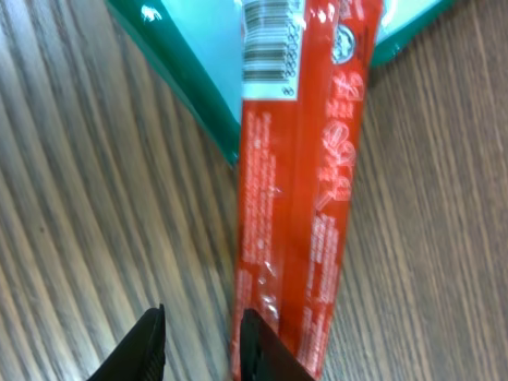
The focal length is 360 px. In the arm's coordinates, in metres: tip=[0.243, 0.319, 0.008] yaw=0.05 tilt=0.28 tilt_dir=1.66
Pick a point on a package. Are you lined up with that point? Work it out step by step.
Package: pixel (306, 64)
Spot straight below the gripper: (203, 295)
Offset right in the picture: about 0.022 m
Offset up in the picture: about 0.065 m
Picture right, in the arm's axes = (cos(yaw), sin(yaw)) = (cos(0.05), sin(0.05)) = (0.999, 0.050)
Picture up, in the arm's axes = (-sin(yaw), cos(yaw)) = (-0.050, 0.999)
Move = offset right * picture right + offset up * picture up = 0.022 * (0.999, 0.050) + 0.065 * (-0.050, 0.999) = (0.019, 0.066) m
Goal = tip + move = (0.243, 0.319) + (0.019, 0.066) = (0.262, 0.385) m
Length of the move = sqrt(0.019^2 + 0.066^2) = 0.069 m
Lined up (within 0.02 m)? 0.069 >= 0.02, so no
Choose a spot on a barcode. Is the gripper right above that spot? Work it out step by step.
Barcode: pixel (273, 15)
Spot straight below the gripper: (203, 295)
Offset right in the picture: about 0.015 m
Offset up in the picture: about 0.075 m
Picture right, in the arm's axes = (cos(yaw), sin(yaw)) = (cos(0.05), sin(0.05)) = (0.999, 0.050)
Picture up, in the arm's axes = (-sin(yaw), cos(yaw)) = (-0.050, 0.999)
Move = offset right * picture right + offset up * picture up = 0.015 * (0.999, 0.050) + 0.075 * (-0.050, 0.999) = (0.011, 0.076) m
Goal = tip + move = (0.243, 0.319) + (0.011, 0.076) = (0.254, 0.395) m
Length of the move = sqrt(0.011^2 + 0.076^2) = 0.077 m
Lined up (within 0.02 m)? 0.077 >= 0.02, so no
